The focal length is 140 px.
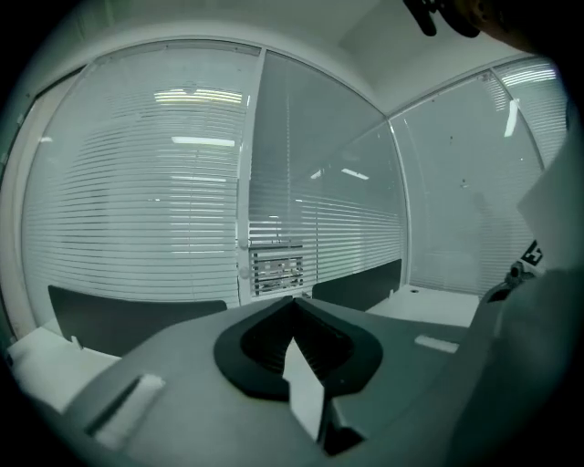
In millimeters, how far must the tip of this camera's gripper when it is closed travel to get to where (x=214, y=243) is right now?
373

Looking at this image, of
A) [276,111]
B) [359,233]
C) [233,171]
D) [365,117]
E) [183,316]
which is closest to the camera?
[183,316]

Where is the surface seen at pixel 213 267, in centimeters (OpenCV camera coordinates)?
(-23.9, 11.5, 38.3)

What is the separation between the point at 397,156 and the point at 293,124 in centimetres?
104.8

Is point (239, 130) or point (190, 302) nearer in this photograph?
point (190, 302)

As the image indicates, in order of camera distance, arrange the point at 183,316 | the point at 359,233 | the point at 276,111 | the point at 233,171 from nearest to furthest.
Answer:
1. the point at 183,316
2. the point at 233,171
3. the point at 276,111
4. the point at 359,233

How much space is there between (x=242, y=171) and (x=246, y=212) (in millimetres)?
148

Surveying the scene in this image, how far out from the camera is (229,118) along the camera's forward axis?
41.9 cm

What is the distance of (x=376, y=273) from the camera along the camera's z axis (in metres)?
0.67

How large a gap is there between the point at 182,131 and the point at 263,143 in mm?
306

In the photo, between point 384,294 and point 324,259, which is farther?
point 384,294

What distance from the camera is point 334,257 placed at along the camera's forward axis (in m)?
0.59

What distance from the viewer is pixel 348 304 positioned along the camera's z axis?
22.25 inches

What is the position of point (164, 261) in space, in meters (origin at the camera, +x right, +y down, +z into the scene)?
(-0.376, 0.092, 0.318)

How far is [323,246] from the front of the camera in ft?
1.87

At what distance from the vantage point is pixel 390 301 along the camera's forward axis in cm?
68.4

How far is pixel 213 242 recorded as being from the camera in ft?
1.28

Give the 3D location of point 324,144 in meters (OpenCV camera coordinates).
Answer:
(0.162, -0.427, 0.608)

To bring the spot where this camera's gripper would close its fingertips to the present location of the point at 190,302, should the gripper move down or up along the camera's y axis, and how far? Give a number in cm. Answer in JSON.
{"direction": "down", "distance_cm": 15.5}

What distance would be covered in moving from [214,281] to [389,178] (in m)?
1.21

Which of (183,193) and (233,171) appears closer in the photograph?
(183,193)

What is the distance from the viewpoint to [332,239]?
59.2 cm

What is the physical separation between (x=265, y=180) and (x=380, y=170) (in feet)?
2.73

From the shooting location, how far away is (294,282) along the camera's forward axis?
500mm

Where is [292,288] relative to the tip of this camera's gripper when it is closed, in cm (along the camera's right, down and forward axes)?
(-0.5, 16.6, 38.4)

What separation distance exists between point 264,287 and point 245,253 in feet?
0.45

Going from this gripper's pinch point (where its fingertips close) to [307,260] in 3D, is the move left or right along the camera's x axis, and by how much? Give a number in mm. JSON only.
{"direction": "right", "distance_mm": 52}
